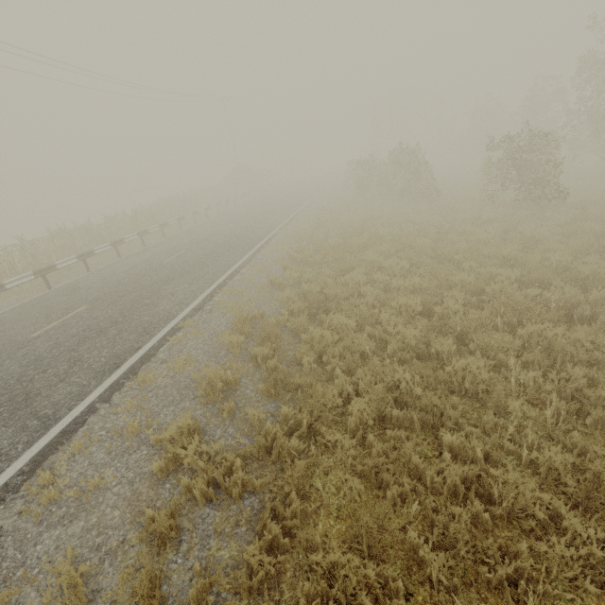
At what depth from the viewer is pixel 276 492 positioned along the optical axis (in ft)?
12.5

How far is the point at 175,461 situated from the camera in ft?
13.7

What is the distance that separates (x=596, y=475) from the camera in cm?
317

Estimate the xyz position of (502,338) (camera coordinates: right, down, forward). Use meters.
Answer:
(3.94, 0.72, 5.96)

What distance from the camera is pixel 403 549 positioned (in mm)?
3191

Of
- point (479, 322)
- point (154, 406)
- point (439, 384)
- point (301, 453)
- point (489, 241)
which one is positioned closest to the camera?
point (301, 453)

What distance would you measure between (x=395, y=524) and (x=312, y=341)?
3596 millimetres

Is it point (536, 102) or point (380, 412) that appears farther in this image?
point (536, 102)

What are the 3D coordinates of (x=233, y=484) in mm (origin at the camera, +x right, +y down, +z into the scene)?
(-836, 2221, 3691)

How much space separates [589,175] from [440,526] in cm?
2648

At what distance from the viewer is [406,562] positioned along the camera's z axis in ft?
9.48

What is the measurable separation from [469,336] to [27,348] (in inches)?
395

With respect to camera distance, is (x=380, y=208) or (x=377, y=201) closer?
(x=380, y=208)

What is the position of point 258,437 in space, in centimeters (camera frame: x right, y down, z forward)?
(-60, 183, 411)

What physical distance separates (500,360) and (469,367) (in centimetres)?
113

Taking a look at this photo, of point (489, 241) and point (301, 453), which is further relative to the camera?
point (489, 241)

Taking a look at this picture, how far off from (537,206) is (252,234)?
1332 cm

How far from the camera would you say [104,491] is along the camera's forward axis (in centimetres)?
401

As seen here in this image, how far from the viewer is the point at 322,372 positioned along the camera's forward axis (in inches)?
231

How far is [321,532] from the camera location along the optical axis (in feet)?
11.2

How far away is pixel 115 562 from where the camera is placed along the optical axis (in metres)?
3.24

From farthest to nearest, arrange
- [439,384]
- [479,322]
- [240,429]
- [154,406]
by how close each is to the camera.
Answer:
[479,322] > [154,406] > [439,384] > [240,429]

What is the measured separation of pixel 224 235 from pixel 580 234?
15.3 m
